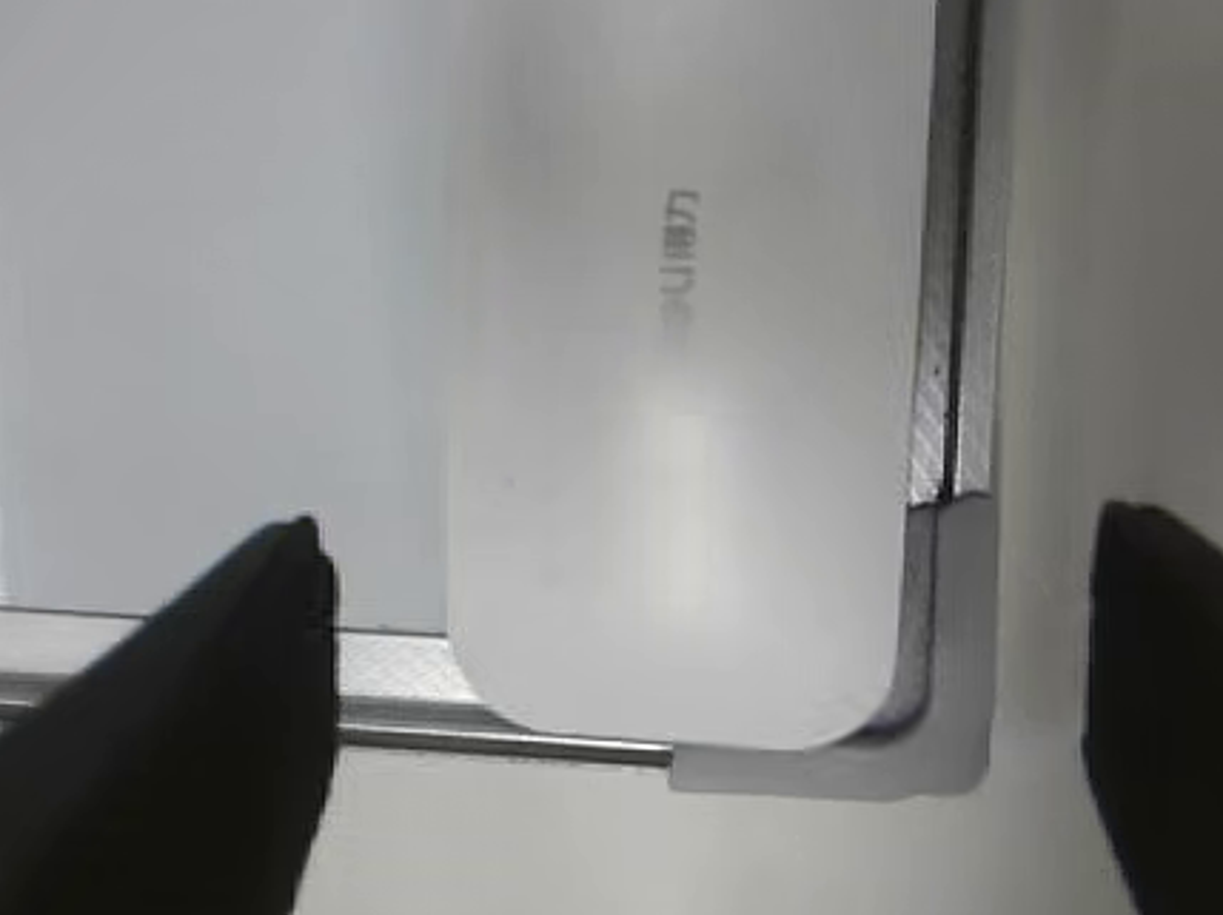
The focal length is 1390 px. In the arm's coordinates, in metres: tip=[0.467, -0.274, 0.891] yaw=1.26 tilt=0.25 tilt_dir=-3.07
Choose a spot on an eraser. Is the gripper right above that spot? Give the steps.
Eraser: at (688, 240)
Spot straight below the gripper: (745, 397)
Error right in the image ≈ -0.008 m
Error up in the image ≈ 0.022 m
Image right, in the arm's axes = (cos(yaw), sin(yaw)) = (cos(1.26), sin(1.26)) = (0.306, 0.952)
Image up, in the arm's axes = (-sin(yaw), cos(yaw)) = (-0.952, 0.306)
Move = error right · image right + error up · image up = -0.008 · (0.306, 0.952) + 0.022 · (-0.952, 0.306) = (-0.023, -0.001) m
Goal = tip + move = (0.467, -0.274) + (-0.023, -0.001) = (0.444, -0.275) m
Distance to move = √((-0.023)² + (-0.001)²) = 0.023 m
Lined up (within 0.02 m)? 0.023 ≥ 0.02, so no
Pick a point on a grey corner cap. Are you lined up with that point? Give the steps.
Grey corner cap: at (927, 668)
Spot straight below the gripper: (745, 397)
Error right in the image ≈ 0.027 m
Error up in the image ≈ -0.044 m
Image right, in the arm's axes = (cos(yaw), sin(yaw)) = (cos(1.26), sin(1.26)) = (0.306, 0.952)
Image up, in the arm's axes = (-sin(yaw), cos(yaw)) = (-0.952, 0.306)
Move = error right · image right + error up · image up = 0.027 · (0.306, 0.952) + (-0.044) · (-0.952, 0.306) = (0.050, 0.012) m
Goal = tip + move = (0.467, -0.274) + (0.050, 0.012) = (0.517, -0.262) m
Distance to move = √(0.050² + 0.012²) = 0.051 m
Lined up (within 0.02 m)? 0.051 ≥ 0.02, so no
